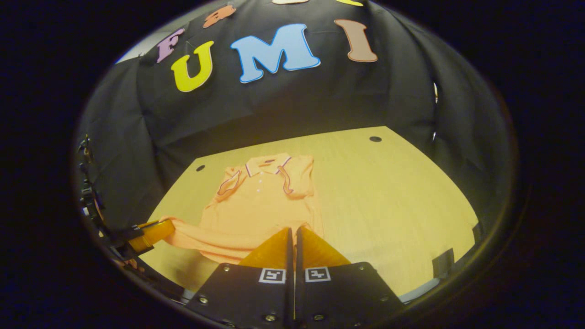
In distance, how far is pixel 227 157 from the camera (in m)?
0.649

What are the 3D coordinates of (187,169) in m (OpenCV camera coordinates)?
(-0.560, 0.004, 0.636)

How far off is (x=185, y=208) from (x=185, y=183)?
0.188m

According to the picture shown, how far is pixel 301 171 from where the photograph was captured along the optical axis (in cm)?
42.8

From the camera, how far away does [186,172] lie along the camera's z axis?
0.611 metres

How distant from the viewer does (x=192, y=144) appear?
0.684 metres

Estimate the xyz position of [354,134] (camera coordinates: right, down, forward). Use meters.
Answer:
(0.279, -0.176, 0.602)

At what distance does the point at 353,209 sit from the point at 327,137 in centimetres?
42.4

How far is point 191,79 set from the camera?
0.460 metres

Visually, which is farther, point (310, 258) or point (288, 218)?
point (288, 218)

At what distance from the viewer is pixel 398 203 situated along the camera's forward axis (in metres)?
0.267

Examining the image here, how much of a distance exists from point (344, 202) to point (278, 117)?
1.611 ft

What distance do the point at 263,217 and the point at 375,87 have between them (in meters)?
0.717

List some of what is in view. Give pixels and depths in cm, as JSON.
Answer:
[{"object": "shirt", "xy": [268, 201], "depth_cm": 35.9}]

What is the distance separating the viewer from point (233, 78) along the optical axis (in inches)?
19.24

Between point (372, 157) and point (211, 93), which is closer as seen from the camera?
point (372, 157)

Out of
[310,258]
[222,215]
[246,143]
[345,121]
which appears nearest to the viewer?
[310,258]

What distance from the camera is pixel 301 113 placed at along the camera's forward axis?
601mm
